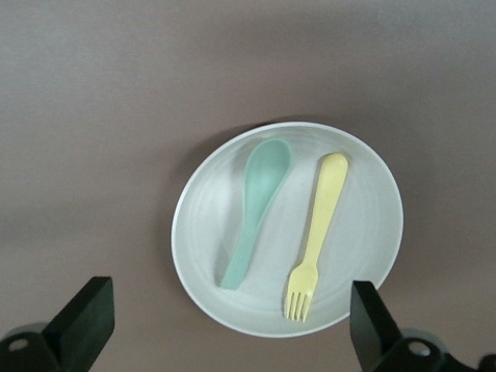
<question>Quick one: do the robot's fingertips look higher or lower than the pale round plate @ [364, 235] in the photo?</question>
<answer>lower</answer>
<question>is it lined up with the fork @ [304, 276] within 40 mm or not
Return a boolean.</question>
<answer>false</answer>
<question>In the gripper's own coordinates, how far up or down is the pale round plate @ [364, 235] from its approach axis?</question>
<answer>down by 34 mm</answer>
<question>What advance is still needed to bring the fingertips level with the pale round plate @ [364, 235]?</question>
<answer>about 205 mm</answer>
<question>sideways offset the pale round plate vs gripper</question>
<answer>right by 108 mm</answer>
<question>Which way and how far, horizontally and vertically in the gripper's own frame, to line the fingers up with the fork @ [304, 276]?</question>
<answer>right by 52 mm, down by 72 mm</answer>
